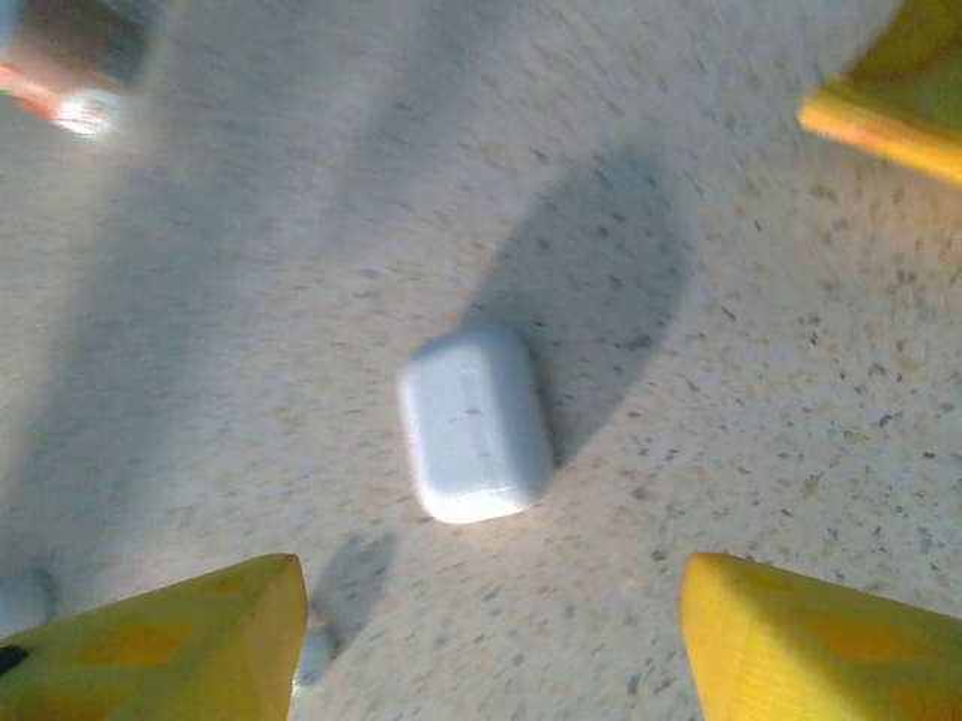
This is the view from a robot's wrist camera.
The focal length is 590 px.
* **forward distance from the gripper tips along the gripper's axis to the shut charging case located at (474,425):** 0.079 m
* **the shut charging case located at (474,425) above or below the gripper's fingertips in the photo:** above
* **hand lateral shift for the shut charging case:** left 0.004 m
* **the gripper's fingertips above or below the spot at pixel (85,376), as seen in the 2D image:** below
